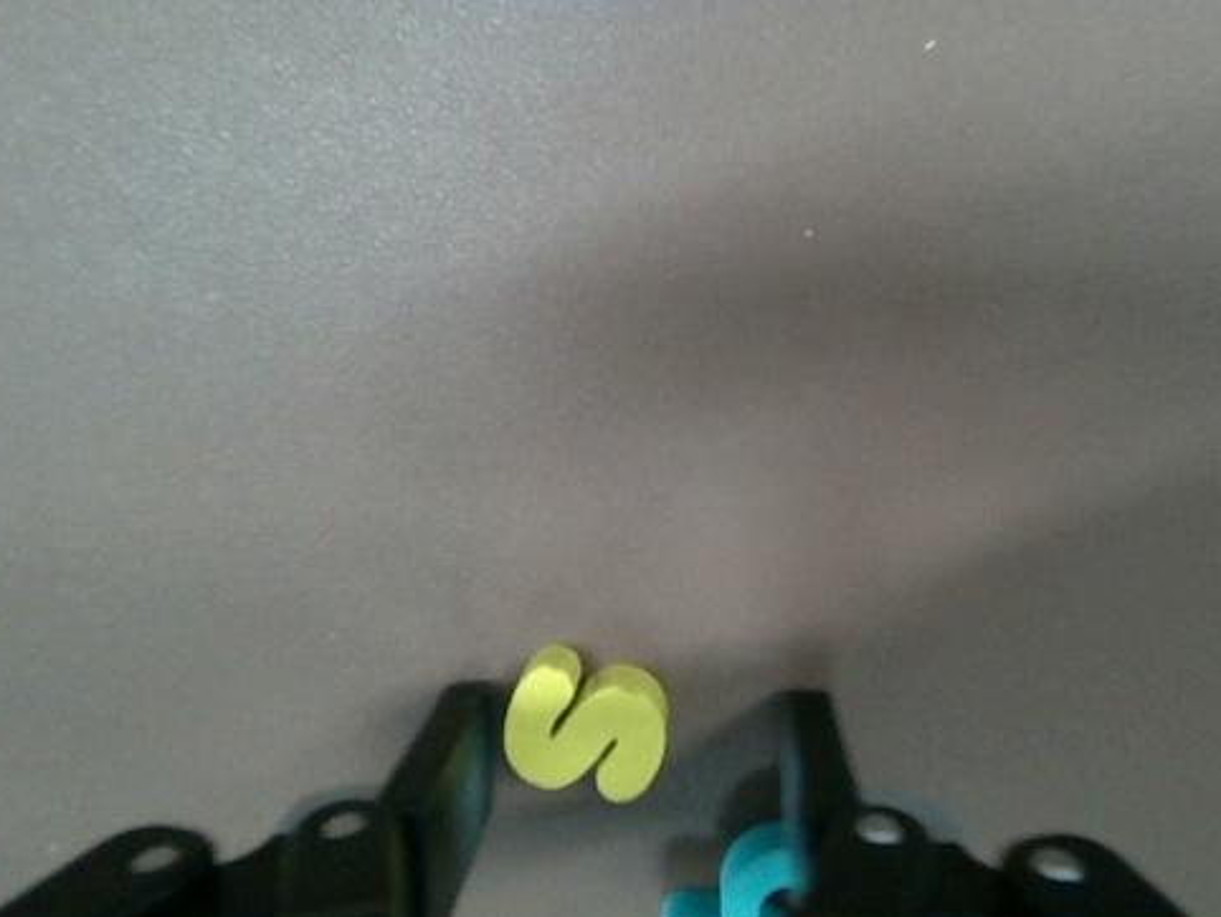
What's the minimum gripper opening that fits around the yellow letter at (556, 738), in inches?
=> 1.0
